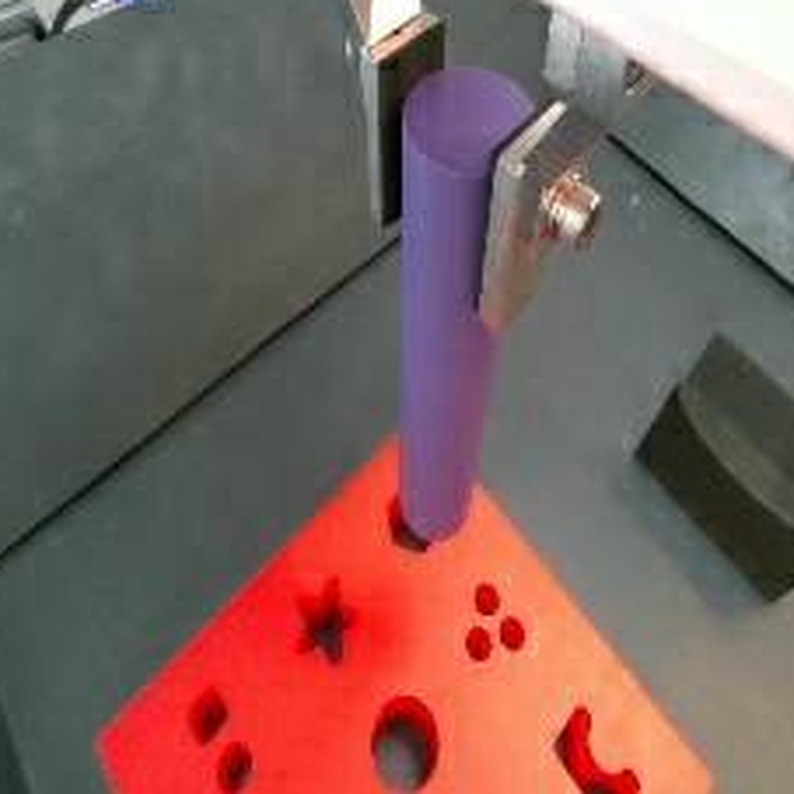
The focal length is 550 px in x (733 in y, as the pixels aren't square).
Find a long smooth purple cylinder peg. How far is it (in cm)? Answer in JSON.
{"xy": [445, 327], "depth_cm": 16.1}
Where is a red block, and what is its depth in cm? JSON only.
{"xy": [295, 655], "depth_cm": 30.0}
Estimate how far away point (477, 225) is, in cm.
13.7
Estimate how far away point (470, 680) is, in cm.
30.0
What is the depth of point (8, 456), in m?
0.356
